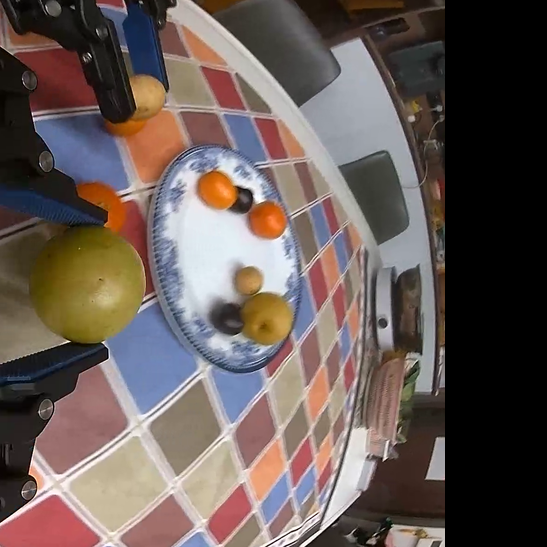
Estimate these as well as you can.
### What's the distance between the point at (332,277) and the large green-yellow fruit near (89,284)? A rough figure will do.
Around 46 cm, point to point.

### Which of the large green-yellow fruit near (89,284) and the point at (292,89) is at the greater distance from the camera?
The point at (292,89) is the more distant one.

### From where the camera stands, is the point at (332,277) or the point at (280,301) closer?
The point at (280,301) is in front.

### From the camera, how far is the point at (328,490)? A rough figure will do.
It's roughly 48 cm from the lens.

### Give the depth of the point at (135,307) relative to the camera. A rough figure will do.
Somewhere near 11 cm.

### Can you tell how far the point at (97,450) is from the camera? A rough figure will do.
Roughly 15 cm.

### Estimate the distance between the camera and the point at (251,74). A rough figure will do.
Its depth is about 39 cm.

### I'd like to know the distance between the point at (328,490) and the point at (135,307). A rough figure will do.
Roughly 66 cm in a straight line.

